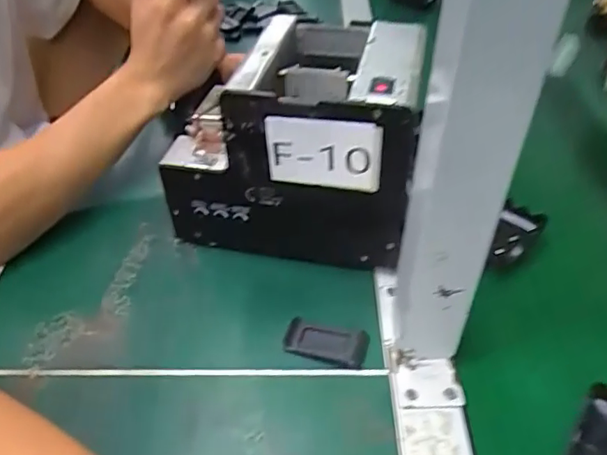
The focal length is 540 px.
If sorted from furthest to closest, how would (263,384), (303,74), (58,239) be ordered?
(58,239)
(303,74)
(263,384)

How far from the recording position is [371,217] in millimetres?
381

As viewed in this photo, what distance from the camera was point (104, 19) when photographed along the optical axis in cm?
72.1

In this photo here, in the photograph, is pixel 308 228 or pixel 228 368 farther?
pixel 308 228

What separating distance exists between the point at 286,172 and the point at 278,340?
11.7 centimetres

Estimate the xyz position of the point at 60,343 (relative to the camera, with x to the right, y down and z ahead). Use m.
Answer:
(-0.171, 0.082, 0.378)

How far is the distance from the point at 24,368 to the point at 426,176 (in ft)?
0.960

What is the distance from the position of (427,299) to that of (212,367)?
0.493ft

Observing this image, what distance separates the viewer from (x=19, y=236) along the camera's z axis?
442mm

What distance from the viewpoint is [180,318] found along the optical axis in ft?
1.281

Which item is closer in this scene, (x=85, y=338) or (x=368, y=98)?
(x=368, y=98)

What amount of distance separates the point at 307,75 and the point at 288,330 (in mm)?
185

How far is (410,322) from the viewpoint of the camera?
1.107ft

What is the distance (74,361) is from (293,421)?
157mm

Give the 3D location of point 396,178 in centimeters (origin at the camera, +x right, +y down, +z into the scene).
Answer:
(6.1, -3.2, 35.2)

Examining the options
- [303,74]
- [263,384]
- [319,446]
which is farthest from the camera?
[303,74]

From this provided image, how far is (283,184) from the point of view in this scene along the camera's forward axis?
1.247 feet

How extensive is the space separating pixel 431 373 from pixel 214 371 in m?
0.145

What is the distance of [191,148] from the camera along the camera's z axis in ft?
1.355

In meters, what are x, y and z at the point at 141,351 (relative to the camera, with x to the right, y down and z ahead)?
(-0.112, 0.086, 0.371)

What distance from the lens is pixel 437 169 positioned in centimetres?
26.2

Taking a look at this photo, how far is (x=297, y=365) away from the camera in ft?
1.192

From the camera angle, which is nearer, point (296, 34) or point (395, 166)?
point (395, 166)
